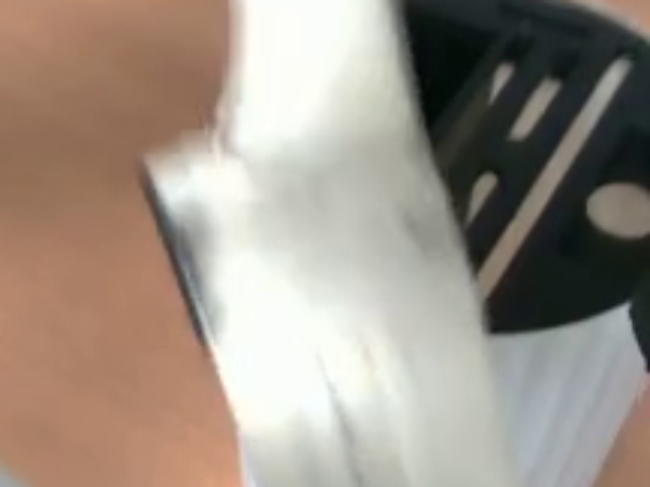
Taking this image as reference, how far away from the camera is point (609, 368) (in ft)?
0.910

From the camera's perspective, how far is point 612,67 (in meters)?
0.320

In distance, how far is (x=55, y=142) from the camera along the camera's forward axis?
617mm

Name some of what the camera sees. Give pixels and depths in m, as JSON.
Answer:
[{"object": "holder", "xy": [585, 419], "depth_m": 0.294}]

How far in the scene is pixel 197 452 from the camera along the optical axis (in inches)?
18.46

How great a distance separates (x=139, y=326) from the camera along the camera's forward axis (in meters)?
0.519

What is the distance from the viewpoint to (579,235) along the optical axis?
28.5 cm

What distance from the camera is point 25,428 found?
0.479 meters

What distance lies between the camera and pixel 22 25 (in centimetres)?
69.9
